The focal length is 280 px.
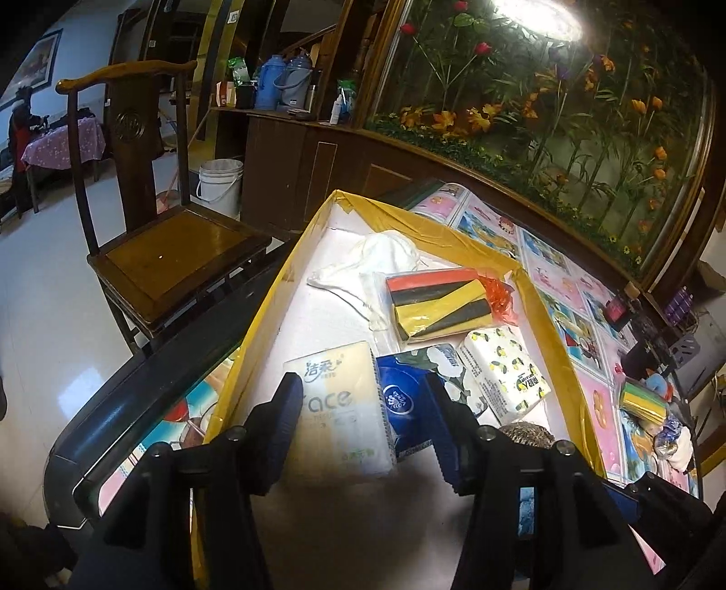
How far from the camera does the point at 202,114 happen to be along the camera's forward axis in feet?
4.60

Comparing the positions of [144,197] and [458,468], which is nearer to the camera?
[458,468]

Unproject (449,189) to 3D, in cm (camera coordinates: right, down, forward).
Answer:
(19.2, -25.4, 55.7)

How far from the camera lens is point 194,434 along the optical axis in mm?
119

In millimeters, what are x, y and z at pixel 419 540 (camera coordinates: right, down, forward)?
(30, 123, 106)

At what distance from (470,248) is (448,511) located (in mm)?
261

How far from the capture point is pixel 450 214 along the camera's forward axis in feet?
1.45

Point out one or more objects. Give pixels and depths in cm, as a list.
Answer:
- yellow-edged tray (454, 232): 28.6 cm
- tissue pack (340, 409): 10.6 cm
- blue pack (404, 404): 13.9 cm

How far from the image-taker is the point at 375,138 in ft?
3.97

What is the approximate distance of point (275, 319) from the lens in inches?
6.36

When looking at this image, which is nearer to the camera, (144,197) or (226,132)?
(144,197)

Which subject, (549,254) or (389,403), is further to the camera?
(549,254)

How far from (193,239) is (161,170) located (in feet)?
8.03

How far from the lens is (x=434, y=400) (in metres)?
0.10

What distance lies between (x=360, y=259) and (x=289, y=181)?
4.490 feet

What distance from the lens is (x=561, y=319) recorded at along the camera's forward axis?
32.5 centimetres

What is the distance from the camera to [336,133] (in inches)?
48.75

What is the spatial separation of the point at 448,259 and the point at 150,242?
0.76 m
